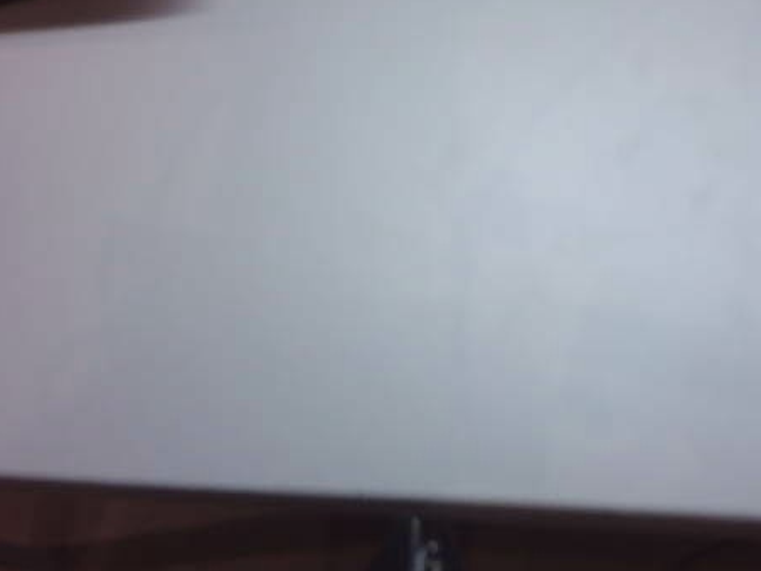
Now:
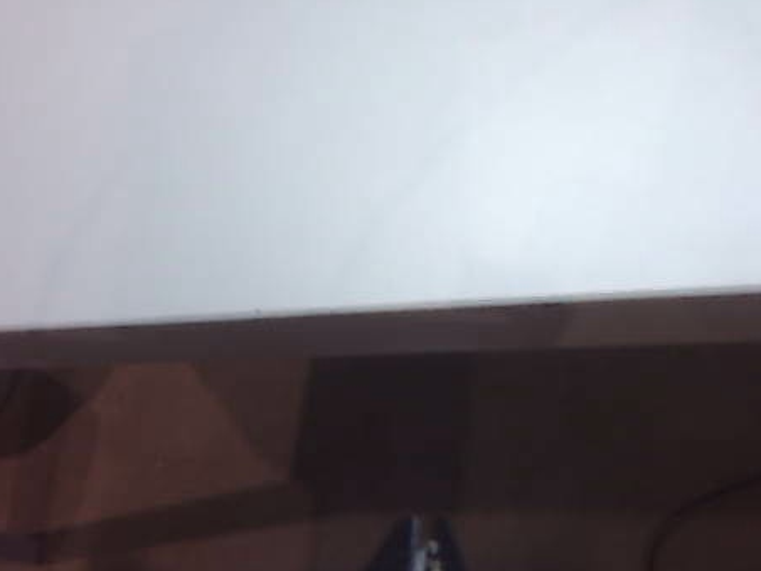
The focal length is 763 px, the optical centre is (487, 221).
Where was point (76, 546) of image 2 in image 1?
[96, 562]
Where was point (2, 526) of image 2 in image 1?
[24, 539]
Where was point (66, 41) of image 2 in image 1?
[195, 207]
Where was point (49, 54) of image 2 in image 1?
[181, 219]
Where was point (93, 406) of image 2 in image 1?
hidden
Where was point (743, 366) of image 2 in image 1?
hidden
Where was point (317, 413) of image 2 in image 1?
hidden
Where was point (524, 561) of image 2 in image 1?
out of view
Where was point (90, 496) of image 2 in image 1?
[111, 513]
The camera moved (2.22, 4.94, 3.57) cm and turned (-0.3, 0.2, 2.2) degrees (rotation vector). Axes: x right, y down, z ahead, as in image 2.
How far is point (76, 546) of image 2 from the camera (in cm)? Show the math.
Match in image 1: (96, 562)
Lens distortion: small
With the camera's turn undone = (96, 562) rotated by (0.3, -0.2, -2.2) degrees = (107, 573)
Disparity in x = 107 − 76 = 31 px
Pixels from centre = 107 − 487 = -380 px
Depth = (focal length × move right − pixels from centre × move ahead) ÷ disparity = (763 × 2.22 − (-380) × 3.57) ÷ 31 = (1693.86 − (-1356.6)) ÷ 31 = 3050.46 ÷ 31 = 98.4 cm
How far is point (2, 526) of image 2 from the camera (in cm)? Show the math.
Match in image 1: (24, 539)
Lens distortion: small
With the camera's turn undone = (24, 539) rotated by (0.3, -0.2, -2.2) degrees = (34, 553)
Disparity in x = 34 − 2 = 32 px
Pixels from centre = 34 − 487 = -453 px
Depth = (focal length × move right − pixels from centre × move ahead) ÷ disparity = (763 × 2.22 − (-453) × 3.57) ÷ 32 = (1693.86 − (-1617.21)) ÷ 32 = 3311.07 ÷ 32 = 103.5 cm
